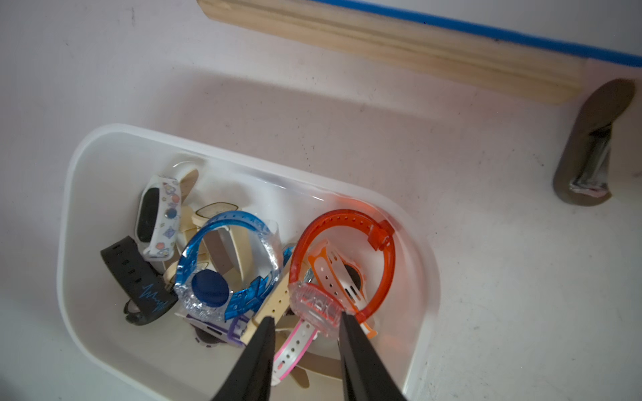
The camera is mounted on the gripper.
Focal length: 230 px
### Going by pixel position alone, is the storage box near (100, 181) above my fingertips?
yes

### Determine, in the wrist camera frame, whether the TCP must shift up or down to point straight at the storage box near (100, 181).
up

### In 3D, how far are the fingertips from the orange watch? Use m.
about 0.041 meters

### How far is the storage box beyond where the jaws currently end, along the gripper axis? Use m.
about 0.105 meters

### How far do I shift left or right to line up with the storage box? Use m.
0.172 meters to the left

